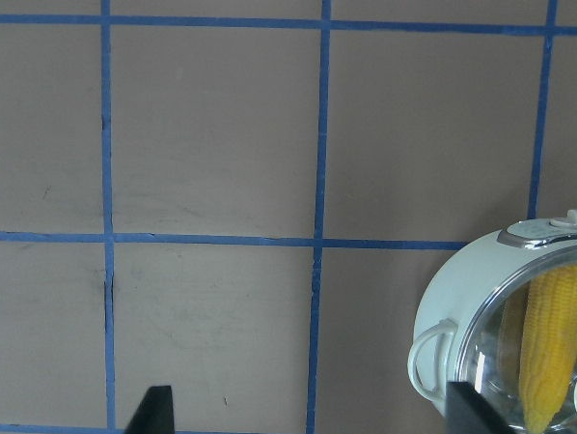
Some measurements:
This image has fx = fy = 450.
Aligning the TCP with the lid near (517,352) requires a shift to the right.
To bring the tool in line with the corn near (550,326), nudge it right.
The approach depth from the fingertips to the lid near (517,352) is about 29.9 centimeters.
